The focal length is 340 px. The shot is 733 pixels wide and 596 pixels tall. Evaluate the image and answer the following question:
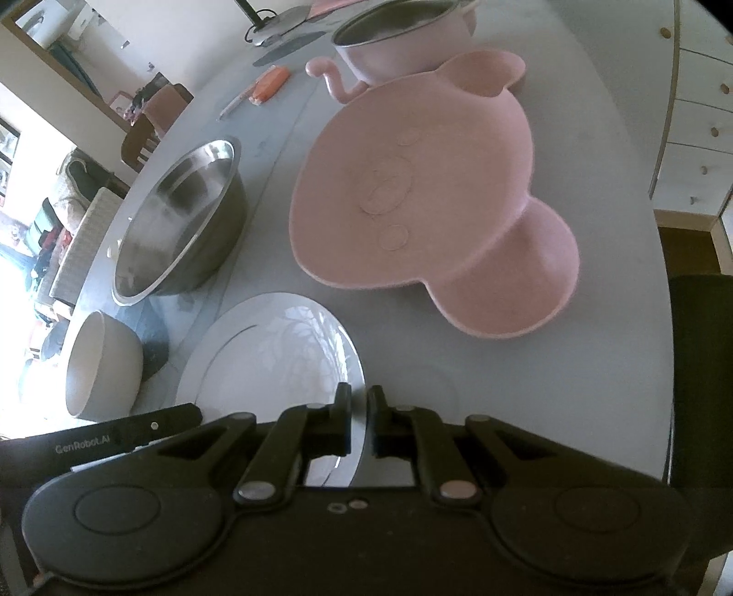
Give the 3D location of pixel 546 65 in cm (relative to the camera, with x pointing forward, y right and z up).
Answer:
(21.8, 17.2, 22.6)

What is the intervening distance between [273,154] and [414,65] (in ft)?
0.575

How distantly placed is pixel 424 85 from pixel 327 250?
161 mm

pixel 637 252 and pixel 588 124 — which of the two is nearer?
pixel 637 252

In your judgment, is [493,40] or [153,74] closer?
[493,40]

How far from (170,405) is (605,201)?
1.162 feet

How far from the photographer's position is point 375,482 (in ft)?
0.486

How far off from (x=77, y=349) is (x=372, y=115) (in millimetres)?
382

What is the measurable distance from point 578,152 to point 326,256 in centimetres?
18.3

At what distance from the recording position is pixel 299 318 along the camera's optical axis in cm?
19.4

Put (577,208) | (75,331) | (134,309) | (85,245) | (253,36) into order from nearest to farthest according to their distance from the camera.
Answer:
1. (577,208)
2. (134,309)
3. (75,331)
4. (253,36)
5. (85,245)

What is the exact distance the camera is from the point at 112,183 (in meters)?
1.576

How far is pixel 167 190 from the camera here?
1.087 feet

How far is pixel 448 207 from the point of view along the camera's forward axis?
0.205m

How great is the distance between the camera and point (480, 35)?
0.275m

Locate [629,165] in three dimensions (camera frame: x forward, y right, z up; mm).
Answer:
(155, 175, 95)

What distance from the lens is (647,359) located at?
120 mm

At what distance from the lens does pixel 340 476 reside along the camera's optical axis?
0.148 meters

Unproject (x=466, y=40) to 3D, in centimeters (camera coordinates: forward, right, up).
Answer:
(21.5, 9.2, 23.3)

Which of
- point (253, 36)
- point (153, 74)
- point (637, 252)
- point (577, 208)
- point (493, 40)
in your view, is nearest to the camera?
point (637, 252)

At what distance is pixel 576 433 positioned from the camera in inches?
4.98

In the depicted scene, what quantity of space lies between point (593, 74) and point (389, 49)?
18.2 cm

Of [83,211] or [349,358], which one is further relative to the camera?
[83,211]
